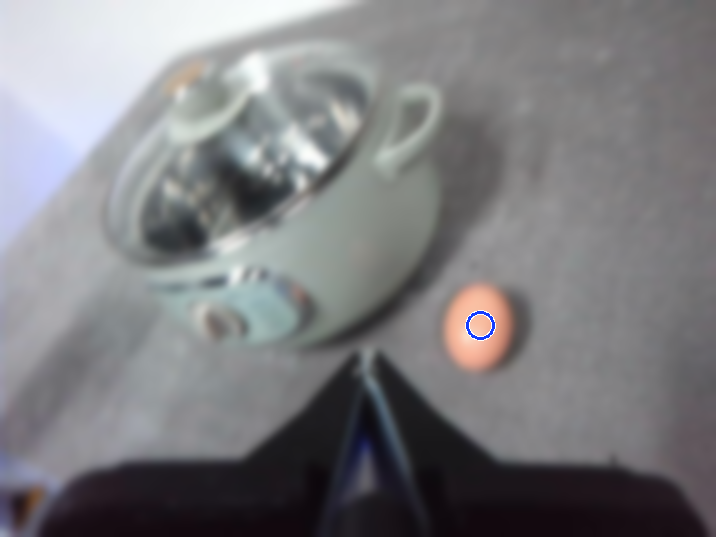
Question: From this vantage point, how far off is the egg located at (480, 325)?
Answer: Its depth is about 31.6 centimetres.

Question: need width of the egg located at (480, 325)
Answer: 4.5 centimetres, roughly.

